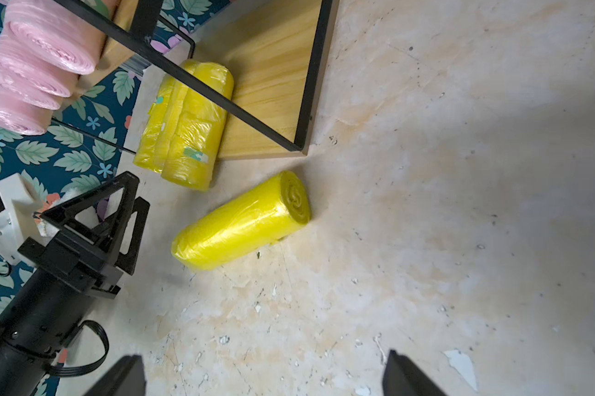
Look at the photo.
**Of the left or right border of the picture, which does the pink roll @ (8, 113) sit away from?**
Right

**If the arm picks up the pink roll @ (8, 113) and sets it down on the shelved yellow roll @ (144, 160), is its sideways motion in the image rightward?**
Yes

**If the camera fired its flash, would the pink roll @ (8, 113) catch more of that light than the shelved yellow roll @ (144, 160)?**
Yes

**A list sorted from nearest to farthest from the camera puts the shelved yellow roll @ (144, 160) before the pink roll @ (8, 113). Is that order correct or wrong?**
Wrong

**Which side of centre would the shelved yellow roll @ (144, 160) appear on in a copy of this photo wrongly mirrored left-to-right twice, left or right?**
Left

